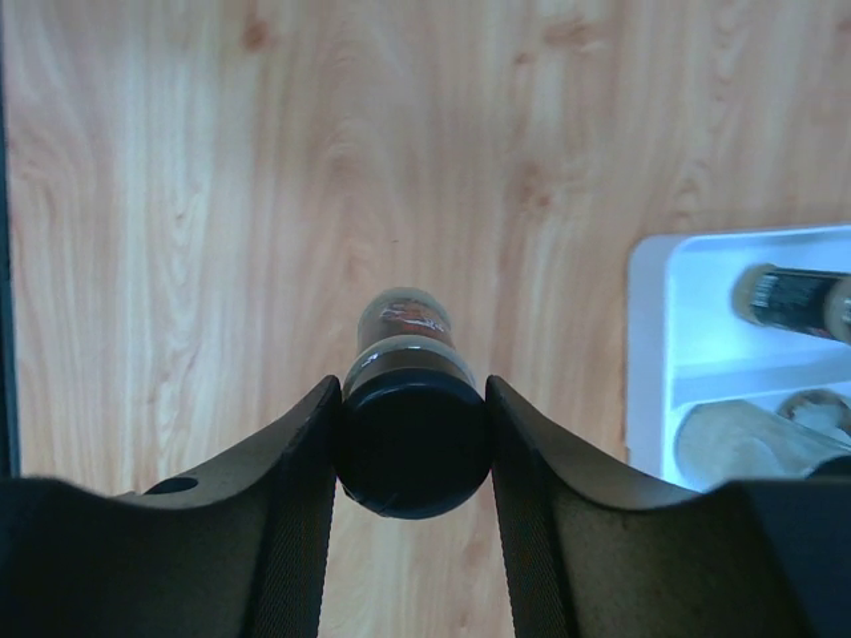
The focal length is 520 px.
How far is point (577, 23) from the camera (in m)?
0.283
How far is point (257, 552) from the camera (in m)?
0.068
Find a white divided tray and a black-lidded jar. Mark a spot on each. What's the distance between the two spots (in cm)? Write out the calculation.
White divided tray: pixel (693, 352), depth ~ 32.9 cm
Black-lidded jar: pixel (807, 302), depth ~ 27.3 cm
Offset across the image ~ 4.5 cm
Depth offset = 32.9 - 27.3 = 5.6 cm
Straight-line distance = sqrt(offset across the image**2 + depth offset**2) = sqrt(4.5**2 + 5.6**2) = 7.2 cm
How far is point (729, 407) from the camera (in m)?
0.317
